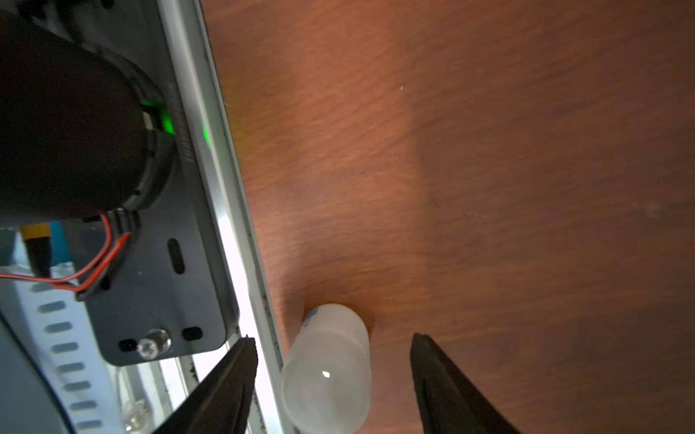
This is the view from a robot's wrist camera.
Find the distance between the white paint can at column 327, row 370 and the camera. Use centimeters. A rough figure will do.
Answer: The white paint can at column 327, row 370 sits about 9 cm away.
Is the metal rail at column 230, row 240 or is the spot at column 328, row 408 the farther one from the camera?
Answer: That's the metal rail at column 230, row 240.
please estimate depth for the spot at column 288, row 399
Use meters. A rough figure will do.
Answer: I'd estimate 0.09 m.
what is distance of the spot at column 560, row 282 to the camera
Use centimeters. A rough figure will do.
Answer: Somewhere near 10 cm.
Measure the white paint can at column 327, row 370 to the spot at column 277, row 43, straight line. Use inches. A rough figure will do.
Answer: They're about 5 in apart.
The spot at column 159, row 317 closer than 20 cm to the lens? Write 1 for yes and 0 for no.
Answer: 1
